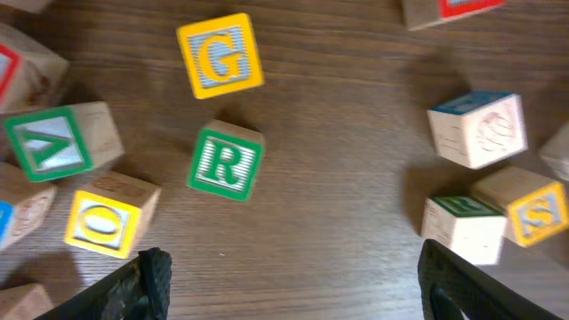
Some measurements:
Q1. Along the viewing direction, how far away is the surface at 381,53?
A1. 15.9 centimetres.

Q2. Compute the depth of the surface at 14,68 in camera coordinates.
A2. 11.9 centimetres.

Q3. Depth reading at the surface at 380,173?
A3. 17.8 centimetres.

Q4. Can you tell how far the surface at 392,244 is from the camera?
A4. 19.2 centimetres.

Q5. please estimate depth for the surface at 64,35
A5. 14.3 centimetres.

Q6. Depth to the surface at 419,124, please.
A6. 17.2 centimetres.

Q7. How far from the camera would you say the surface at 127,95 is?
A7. 15.4 centimetres.

